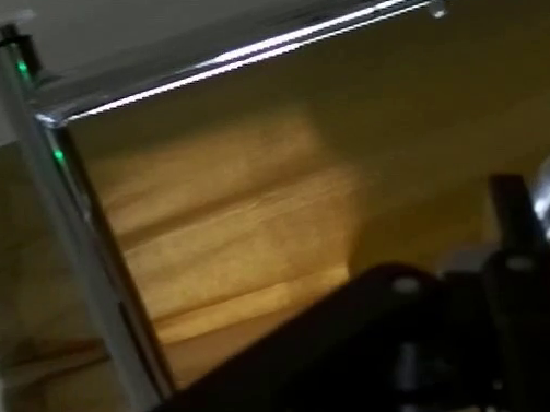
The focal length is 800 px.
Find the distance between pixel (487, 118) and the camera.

roughly 1454 millimetres

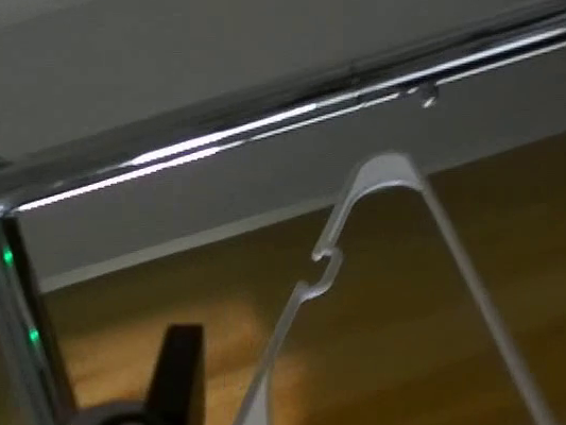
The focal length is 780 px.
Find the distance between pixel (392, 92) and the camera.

roughly 332 millimetres

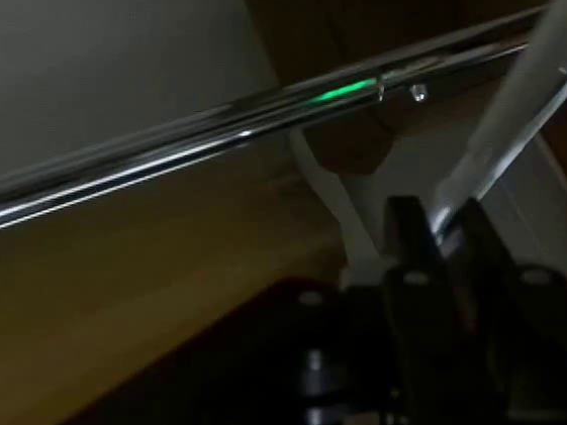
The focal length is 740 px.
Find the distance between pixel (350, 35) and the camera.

roughly 1341 millimetres

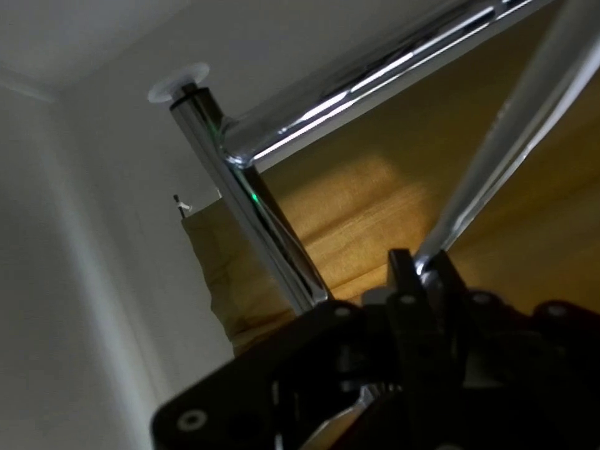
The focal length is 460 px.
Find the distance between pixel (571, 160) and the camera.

roughly 1209 millimetres

